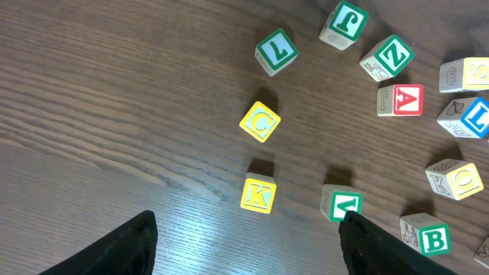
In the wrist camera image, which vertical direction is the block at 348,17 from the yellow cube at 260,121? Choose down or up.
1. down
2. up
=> 2
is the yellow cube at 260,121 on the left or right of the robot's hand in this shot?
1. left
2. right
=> 2
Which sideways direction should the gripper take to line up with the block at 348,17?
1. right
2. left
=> 1
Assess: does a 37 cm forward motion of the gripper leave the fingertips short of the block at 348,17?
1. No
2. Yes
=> 1
